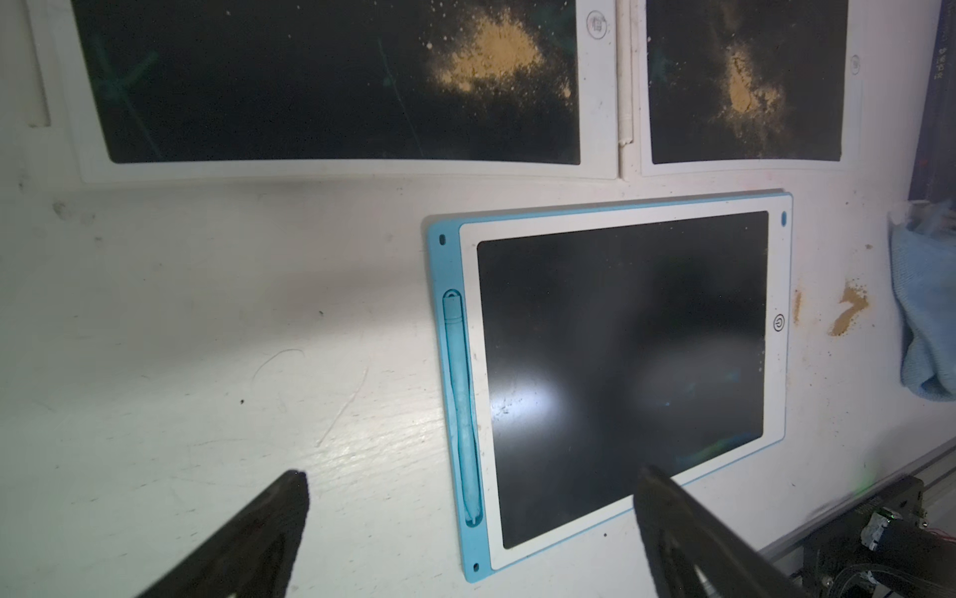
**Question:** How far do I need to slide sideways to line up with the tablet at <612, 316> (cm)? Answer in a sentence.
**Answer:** The left/right gap between the gripper fingers and the tablet at <612, 316> measures 8.8 cm right.

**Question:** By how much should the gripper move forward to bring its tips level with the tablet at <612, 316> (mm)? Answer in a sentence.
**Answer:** Projected onto the approach axis, the distance from the fingertips to the tablet at <612, 316> comes to 120 mm.

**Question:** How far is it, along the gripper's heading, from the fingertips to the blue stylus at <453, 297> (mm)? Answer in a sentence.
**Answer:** The blue stylus at <453, 297> lies ahead of the gripper tips, along the gripper axis, by 92 mm.

